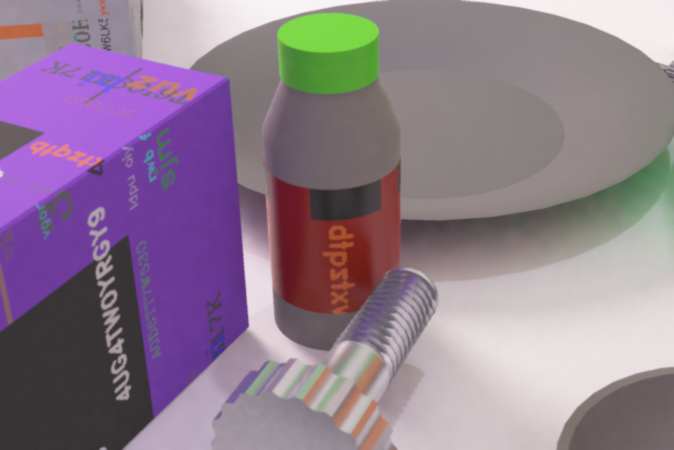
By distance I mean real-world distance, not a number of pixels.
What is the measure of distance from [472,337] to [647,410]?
7.7 centimetres

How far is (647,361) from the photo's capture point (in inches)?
14.91

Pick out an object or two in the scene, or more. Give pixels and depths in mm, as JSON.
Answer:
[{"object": "bolt", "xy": [324, 398], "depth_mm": 298}, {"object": "bottle", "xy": [329, 176], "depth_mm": 353}]

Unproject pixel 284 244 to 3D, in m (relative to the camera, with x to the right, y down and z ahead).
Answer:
(-0.016, 0.006, 0.373)

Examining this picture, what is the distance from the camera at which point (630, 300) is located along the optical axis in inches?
16.03

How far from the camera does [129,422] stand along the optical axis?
349mm

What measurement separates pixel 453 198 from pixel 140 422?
163mm

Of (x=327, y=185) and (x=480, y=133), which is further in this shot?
(x=480, y=133)

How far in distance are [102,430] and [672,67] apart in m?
0.329

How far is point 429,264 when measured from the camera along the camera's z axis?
43.0 centimetres

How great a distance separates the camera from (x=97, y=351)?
32.6 cm

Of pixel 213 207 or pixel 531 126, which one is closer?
pixel 213 207

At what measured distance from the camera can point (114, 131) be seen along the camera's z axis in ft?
1.059

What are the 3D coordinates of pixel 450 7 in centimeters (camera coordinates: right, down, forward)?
(5.6, -10.7, 58.6)

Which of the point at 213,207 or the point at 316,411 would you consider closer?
the point at 316,411

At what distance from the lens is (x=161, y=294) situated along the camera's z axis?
34.7 centimetres

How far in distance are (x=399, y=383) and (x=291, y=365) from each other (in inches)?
2.96

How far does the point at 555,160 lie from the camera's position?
483 mm
